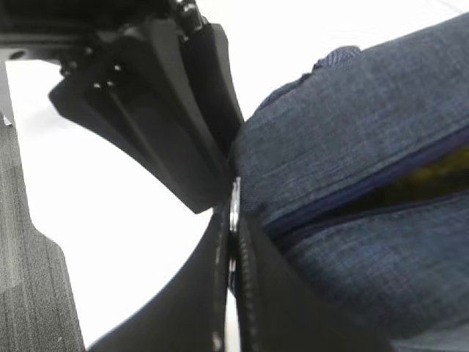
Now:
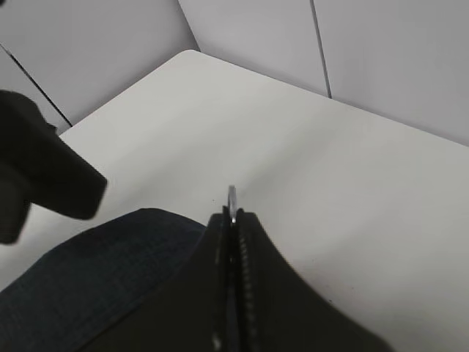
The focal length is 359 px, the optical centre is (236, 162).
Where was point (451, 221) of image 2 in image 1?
out of view
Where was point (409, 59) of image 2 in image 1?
out of view
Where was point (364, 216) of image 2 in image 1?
out of view
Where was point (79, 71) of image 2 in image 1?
out of view
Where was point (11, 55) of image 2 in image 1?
out of view
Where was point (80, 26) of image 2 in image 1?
out of view
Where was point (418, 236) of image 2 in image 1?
out of view
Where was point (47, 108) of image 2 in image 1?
out of view
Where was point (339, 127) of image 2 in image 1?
out of view
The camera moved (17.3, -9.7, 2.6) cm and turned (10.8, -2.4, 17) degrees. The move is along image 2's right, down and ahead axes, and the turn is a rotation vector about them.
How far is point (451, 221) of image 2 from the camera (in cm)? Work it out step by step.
Same point in image 1: out of view, so can't triangulate
Depth by eye ≈ 30.6 cm
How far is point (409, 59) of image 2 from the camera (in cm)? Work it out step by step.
Same point in image 1: out of view, so can't triangulate
Depth by eye ≈ 34.7 cm
